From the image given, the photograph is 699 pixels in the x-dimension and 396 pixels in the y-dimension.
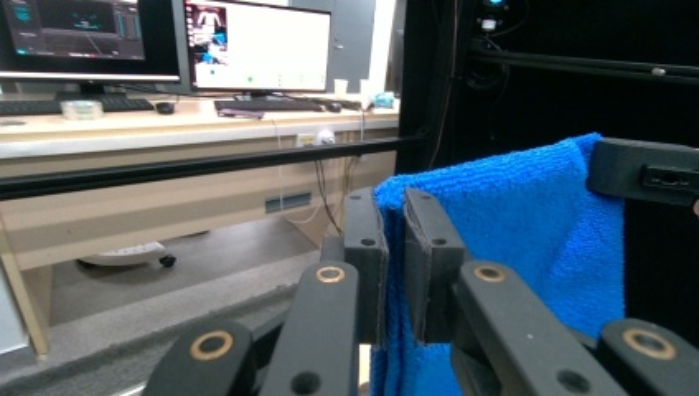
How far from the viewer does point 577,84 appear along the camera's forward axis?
1.085 m

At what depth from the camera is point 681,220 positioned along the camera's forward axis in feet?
3.006

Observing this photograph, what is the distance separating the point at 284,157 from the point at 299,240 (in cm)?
99.4

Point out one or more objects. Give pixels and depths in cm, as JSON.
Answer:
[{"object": "towel", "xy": [528, 223], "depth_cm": 15.4}]

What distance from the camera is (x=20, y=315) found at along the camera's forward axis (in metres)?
1.098

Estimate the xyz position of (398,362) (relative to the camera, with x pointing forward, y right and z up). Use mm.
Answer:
(98, 13, -45)

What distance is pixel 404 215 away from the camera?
9.7 cm

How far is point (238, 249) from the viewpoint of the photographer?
184.3 centimetres

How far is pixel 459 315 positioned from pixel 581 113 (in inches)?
50.03

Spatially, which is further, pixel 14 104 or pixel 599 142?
pixel 14 104

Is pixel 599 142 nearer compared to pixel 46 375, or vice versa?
pixel 599 142

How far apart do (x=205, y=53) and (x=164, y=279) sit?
38.87 inches

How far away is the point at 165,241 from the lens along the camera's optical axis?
185.6cm

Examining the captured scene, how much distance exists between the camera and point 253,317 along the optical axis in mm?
1419

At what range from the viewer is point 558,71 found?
1.127 meters

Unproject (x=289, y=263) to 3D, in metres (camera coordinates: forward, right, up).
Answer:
(1.780, -0.302, -0.322)

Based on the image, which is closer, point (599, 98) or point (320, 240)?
point (599, 98)

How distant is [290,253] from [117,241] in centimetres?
82.5
